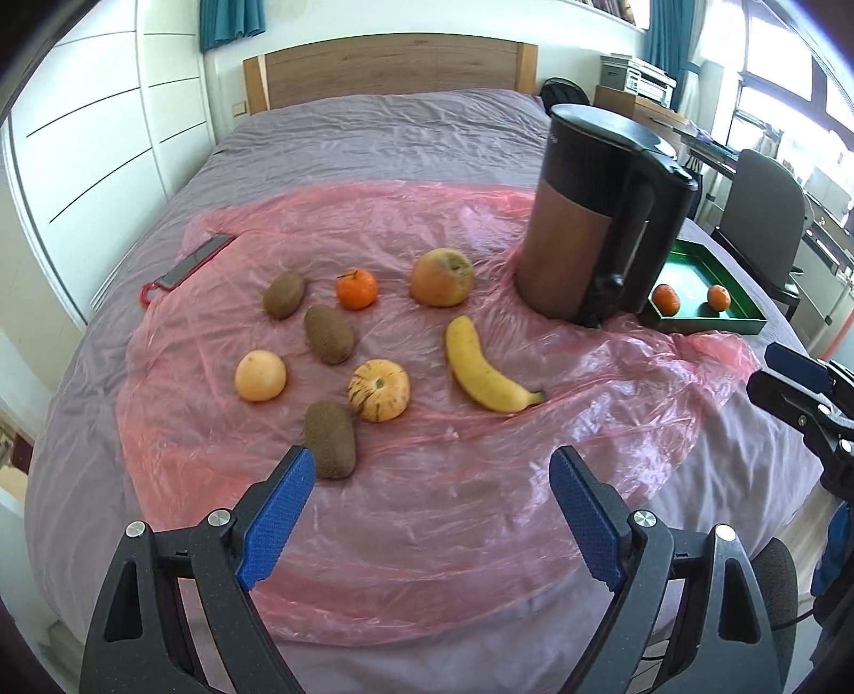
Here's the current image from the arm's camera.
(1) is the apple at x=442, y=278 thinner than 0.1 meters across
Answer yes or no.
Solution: yes
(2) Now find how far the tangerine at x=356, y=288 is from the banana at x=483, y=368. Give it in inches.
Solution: 6.6 inches or so.
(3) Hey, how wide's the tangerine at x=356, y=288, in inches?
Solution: Close to 1.9 inches.
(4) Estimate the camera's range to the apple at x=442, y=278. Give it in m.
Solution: It's 0.347 meters away.
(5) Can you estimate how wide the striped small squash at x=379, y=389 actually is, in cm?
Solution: 5.3 centimeters or so.
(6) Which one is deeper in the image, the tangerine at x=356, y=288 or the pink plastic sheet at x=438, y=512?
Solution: The tangerine is more distant.
